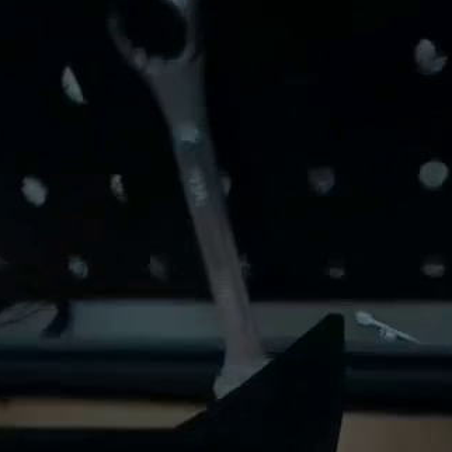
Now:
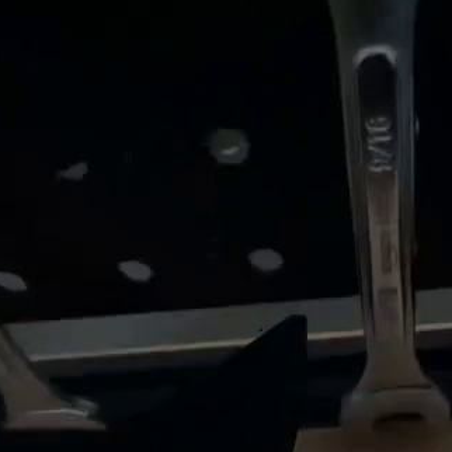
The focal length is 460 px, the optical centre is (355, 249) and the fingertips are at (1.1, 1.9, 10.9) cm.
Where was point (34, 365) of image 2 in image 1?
[255, 329]
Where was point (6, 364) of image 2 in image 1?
[241, 322]
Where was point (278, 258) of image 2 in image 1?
[444, 265]
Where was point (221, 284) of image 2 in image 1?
[395, 284]
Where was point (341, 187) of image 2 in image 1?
out of view
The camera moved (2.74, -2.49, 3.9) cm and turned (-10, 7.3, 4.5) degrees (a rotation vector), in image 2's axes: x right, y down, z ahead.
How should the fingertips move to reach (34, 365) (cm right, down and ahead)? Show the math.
Same point in image 1: (255, 329)
Lens distortion: small
Corrected for the turn = (255, 329) rotated by (10, -7.3, -4.5) degrees = (197, 259)
Shift in x = 197 - 34 = 163 px
Pixels from centre = 197 - 355 = -158 px
Depth = (focal length × move right - pixels from centre × move ahead) / shift = (460 × 2.74 - (-158) × 3.9) / 163 = (1260.4 - (-616.2)) / 163 = 1876.6 / 163 = 11.5 cm
Right of the camera = (x - centre x) × depth / focal length = (34 - 355) × 11.5 / 460 = -8.0 cm
Down from the camera = (y - centre y) × depth / focal length = (365 - 249) × 11.5 / 460 = 2.9 cm
Offset = (right, down, depth) - fingertips = (-8.0, 2.9, 11.5) - (1.1, 1.9, 10.9) = (-9.1, 1.0, 0.6) cm
Between the fingers? no
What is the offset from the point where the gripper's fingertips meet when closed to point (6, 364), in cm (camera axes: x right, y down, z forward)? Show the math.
Same point in image 1: (241, 322)
Lens distortion: small
Corrected for the turn = (241, 322) rotated by (10, -7.3, -4.5) degrees = (182, 254)
Shift in x = 182 - 6 = 176 px
Pixels from centre = 182 - 355 = -173 px
Depth = (focal length × move right - pixels from centre × move ahead) / shift = (460 × 2.74 - (-173) × 3.9) / 176 = (1260.4 - (-674.7)) / 176 = 1935.1 / 176 = 11.0 cm
Right of the camera ≈ -8.5 cm
Down from the camera ≈ 2.8 cm
Offset = (right, down, depth) - fingertips = (-8.5, 2.8, 11.0) - (1.1, 1.9, 10.9) = (-9.6, 0.9, 0.1) cm
Between the fingers? no
